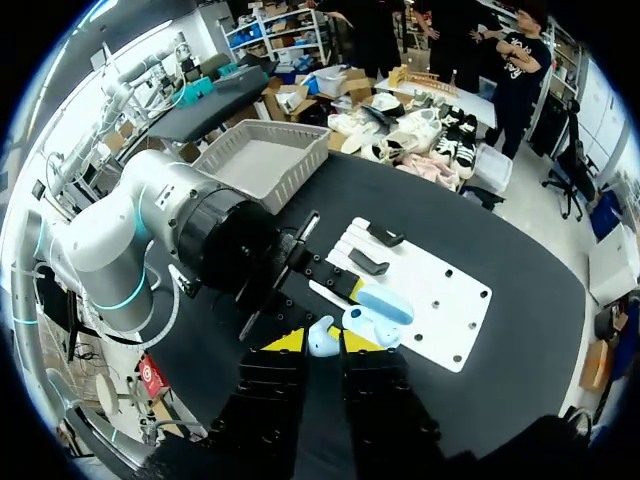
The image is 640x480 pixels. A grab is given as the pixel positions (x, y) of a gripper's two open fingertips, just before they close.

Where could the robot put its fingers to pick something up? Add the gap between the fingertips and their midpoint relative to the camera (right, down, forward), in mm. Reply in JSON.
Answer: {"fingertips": [[360, 276], [372, 256]], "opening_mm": 41, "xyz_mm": [70, 26, 343]}

